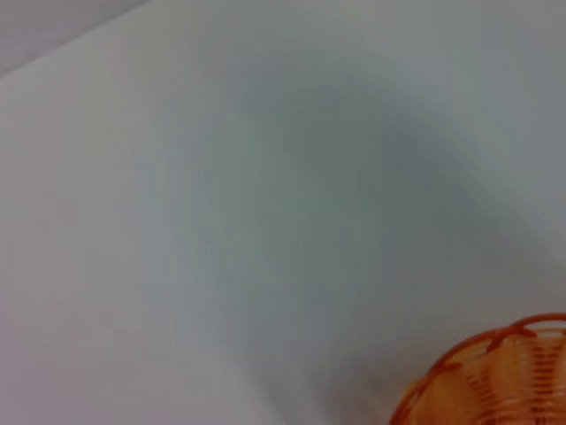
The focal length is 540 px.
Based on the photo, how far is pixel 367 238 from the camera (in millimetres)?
269

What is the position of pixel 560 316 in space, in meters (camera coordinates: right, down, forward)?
(0.133, 0.048, 0.255)

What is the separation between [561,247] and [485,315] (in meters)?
0.06

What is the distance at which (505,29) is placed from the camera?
339 millimetres

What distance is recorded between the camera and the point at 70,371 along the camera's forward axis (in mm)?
230

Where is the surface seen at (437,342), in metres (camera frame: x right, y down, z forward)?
(0.073, 0.058, 0.249)

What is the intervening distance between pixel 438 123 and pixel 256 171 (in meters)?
0.11

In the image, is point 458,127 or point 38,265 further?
point 458,127

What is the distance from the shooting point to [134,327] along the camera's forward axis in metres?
0.24

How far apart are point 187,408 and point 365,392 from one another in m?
0.08

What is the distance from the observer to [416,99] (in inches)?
12.16

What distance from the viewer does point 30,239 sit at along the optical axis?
0.25m

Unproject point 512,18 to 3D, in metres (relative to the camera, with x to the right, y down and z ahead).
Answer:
(0.149, -0.124, 0.344)

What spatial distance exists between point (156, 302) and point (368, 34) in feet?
0.66

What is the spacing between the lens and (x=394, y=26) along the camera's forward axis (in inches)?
13.06

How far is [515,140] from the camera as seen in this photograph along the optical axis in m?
0.30

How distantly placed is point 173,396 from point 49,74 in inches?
7.23

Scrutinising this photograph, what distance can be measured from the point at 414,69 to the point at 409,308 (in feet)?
0.48

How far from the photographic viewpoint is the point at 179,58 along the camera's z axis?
0.31 meters

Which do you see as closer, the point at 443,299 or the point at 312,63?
the point at 443,299

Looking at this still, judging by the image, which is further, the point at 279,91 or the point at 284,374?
the point at 279,91
